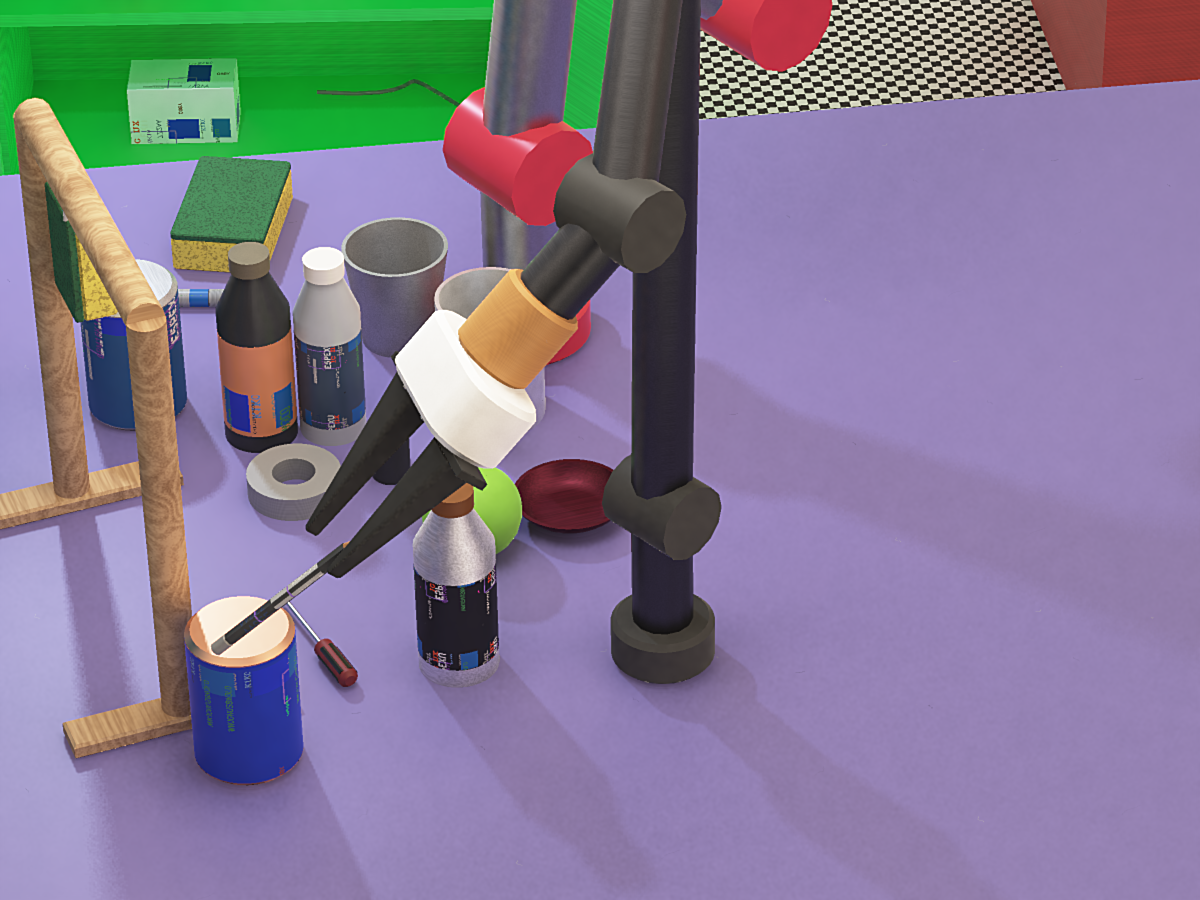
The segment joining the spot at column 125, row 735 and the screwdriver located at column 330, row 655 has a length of 0.16 metres.
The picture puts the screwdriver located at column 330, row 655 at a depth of 3.13 metres.
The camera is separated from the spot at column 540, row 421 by 3.37 metres.
